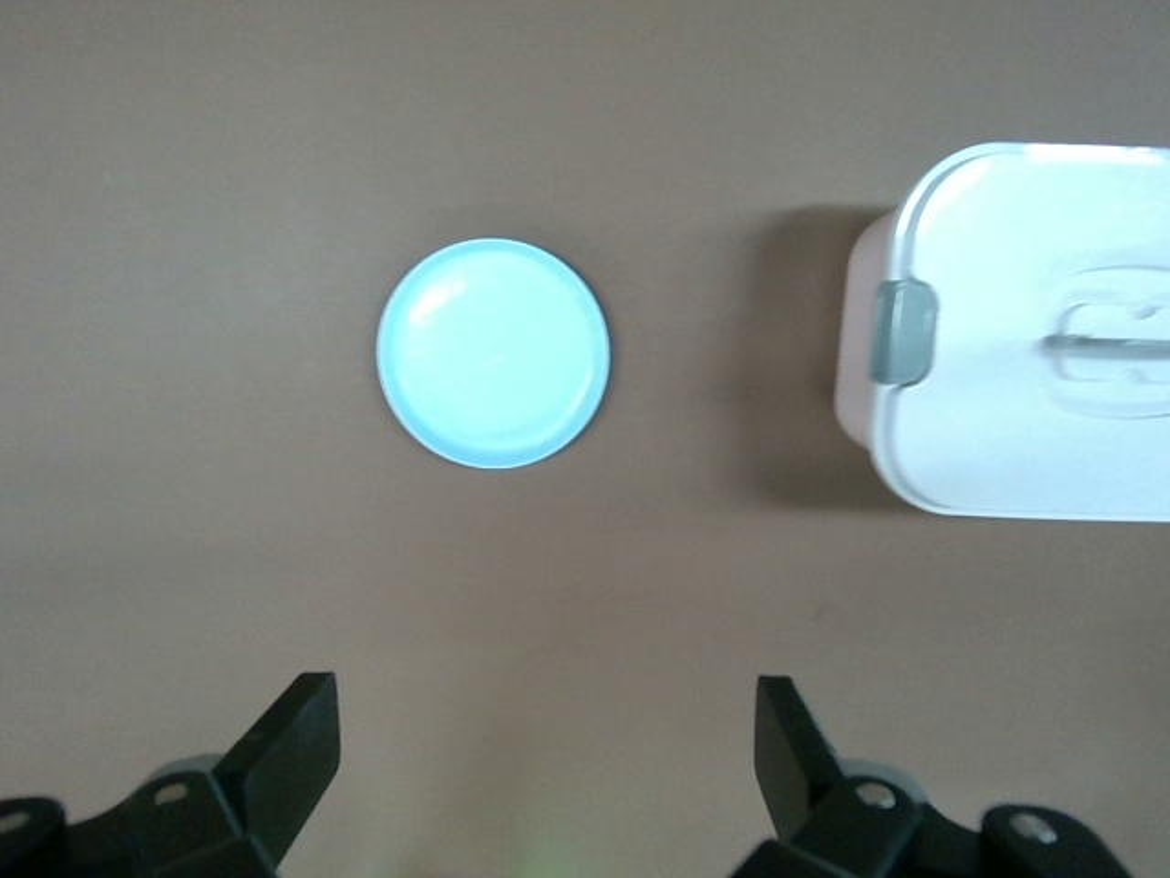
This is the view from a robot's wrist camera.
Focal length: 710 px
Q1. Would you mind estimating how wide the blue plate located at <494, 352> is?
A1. Roughly 7 inches.

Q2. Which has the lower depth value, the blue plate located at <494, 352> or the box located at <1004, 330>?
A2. The box.

